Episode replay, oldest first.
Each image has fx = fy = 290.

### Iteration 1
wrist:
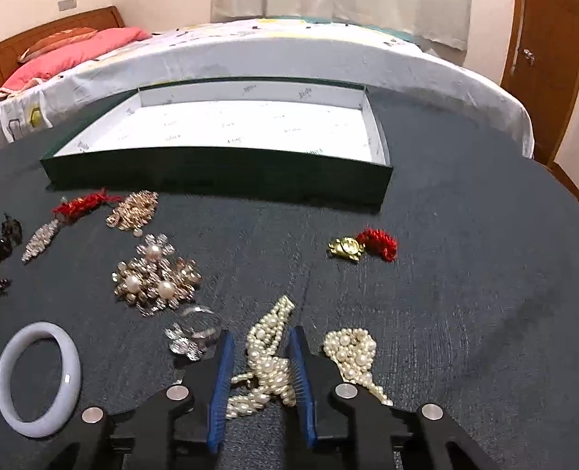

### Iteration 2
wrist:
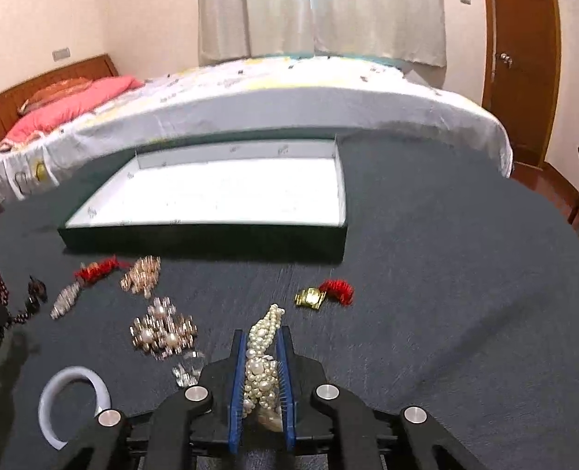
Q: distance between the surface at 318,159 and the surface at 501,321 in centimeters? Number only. 30.9
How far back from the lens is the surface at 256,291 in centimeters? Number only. 21.8
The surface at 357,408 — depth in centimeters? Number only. 6.5
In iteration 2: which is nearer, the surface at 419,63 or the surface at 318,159 surface at 318,159
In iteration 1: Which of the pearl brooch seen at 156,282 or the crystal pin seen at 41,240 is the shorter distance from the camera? pearl brooch
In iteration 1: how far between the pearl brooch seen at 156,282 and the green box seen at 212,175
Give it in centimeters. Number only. 9.8
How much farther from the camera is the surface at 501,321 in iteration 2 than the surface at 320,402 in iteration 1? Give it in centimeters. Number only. 10.5
